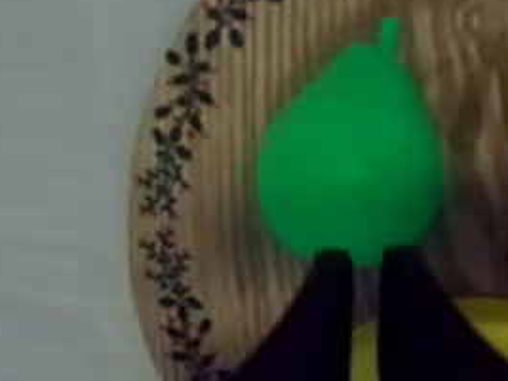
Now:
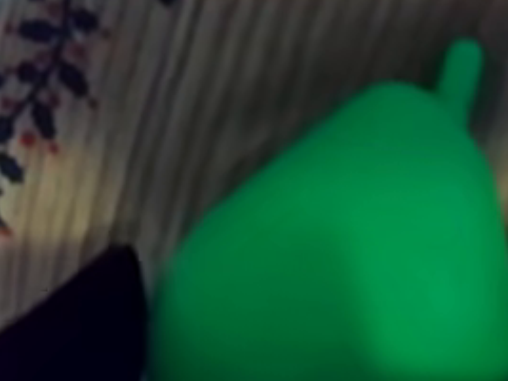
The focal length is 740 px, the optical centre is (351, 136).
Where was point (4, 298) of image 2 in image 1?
[195, 226]
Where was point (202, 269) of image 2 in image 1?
[271, 137]
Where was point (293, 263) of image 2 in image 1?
[304, 117]
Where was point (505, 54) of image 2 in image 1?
[407, 16]
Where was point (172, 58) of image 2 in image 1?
[249, 71]
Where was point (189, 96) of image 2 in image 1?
[262, 87]
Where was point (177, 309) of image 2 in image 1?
[264, 158]
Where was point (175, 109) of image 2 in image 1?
[258, 96]
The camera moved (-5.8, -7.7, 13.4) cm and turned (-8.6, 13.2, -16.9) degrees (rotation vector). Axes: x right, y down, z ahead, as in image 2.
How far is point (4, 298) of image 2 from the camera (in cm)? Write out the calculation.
Same point in image 1: (195, 226)
Lens distortion: too large to triangulate
Estimated depth ≈ 15.9 cm
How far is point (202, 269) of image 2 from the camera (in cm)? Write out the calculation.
Same point in image 1: (271, 137)
Lens distortion: small
Without the rotation = (271, 137) rotated by (8.6, -13.2, 16.9) degrees = (111, -28)
Disparity in y = -28 - 269 = -297 px
Pixels from centre = -28 - 136 = -164 px
Depth = (focal length * move down - pixels from centre * move ahead) / disparity = (740 * (-7.7) - (-164) * 13.4) / (-297) = (-5698 - (-2197.6)) / (-297) = -3500.4 / (-297) = 11.8 cm
